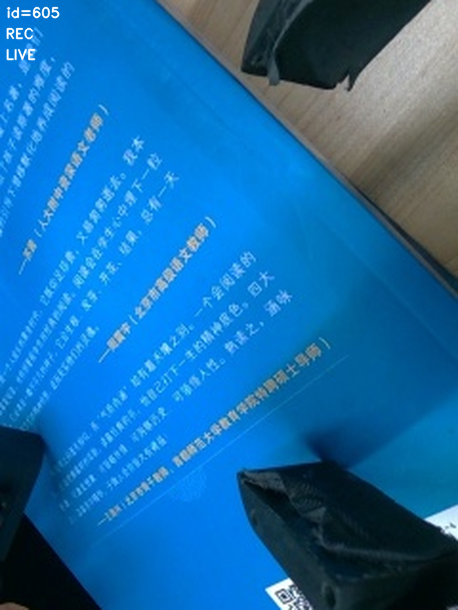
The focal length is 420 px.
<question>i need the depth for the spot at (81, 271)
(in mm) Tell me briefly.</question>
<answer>Looks like 122 millimetres.</answer>
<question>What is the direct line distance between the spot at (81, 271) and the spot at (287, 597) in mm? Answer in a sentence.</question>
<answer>It's about 109 millimetres.</answer>
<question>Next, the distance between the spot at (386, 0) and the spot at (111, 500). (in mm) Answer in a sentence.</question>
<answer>It's about 152 millimetres.</answer>
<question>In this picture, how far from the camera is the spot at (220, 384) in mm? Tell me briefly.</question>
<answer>Looks like 96 millimetres.</answer>
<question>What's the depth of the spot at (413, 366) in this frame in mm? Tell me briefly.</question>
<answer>Somewhere near 74 millimetres.</answer>
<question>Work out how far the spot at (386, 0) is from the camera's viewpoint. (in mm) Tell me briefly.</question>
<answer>Looks like 69 millimetres.</answer>
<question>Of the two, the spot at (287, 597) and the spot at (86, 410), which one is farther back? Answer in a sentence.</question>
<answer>The spot at (86, 410) is the more distant one.</answer>
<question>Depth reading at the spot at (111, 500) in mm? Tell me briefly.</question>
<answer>140 millimetres or so.</answer>
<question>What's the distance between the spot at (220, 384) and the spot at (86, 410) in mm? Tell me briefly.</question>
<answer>roughly 63 millimetres</answer>
